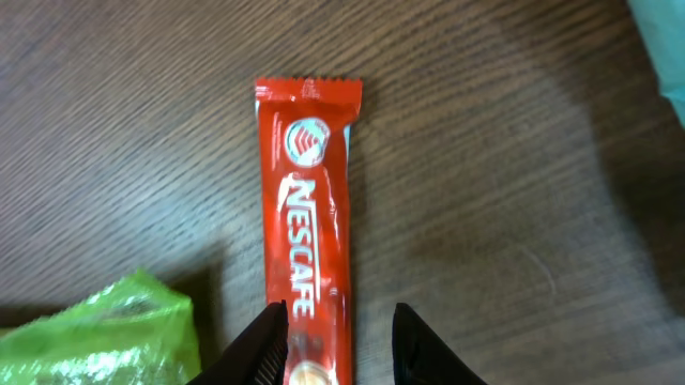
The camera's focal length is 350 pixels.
Should the hand be moved left or right to match up with the green bag at (x=120, y=340)?
Answer:
left
How far left or right should I steer the arm to line up with the red packet at (x=307, y=107), in centimetres?
Answer:
left: 1.0
How far left/right, up/down and in/out from the fingertips is the pale blue-green packet at (x=657, y=20), in centimetres?
Answer:
right: 6.9, up: 7.4, forward: 1.2
How much more forward travel do the fingers need to be level with the red packet at (x=307, y=107), in centimetres? Digits only.
Answer:
3.9
